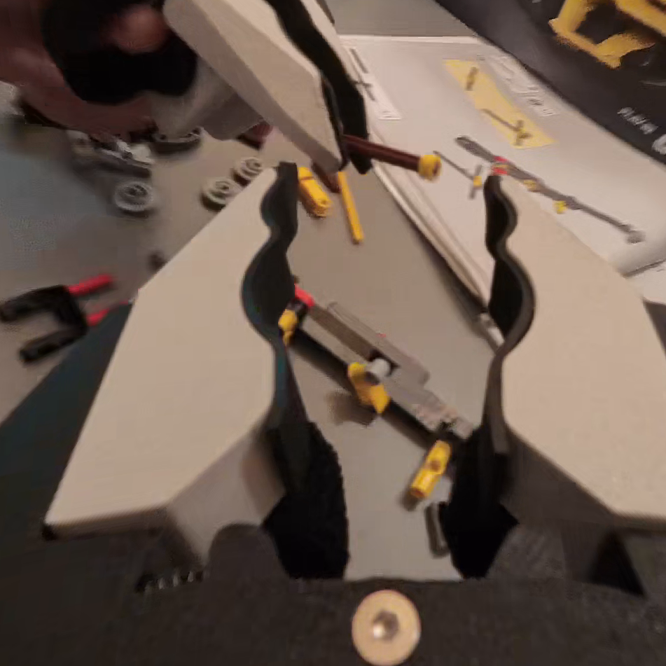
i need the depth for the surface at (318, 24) About 173 mm
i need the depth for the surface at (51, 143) About 277 mm
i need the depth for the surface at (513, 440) About 72 mm
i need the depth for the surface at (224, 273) About 101 mm
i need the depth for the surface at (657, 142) About 403 mm
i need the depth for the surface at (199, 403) About 80 mm
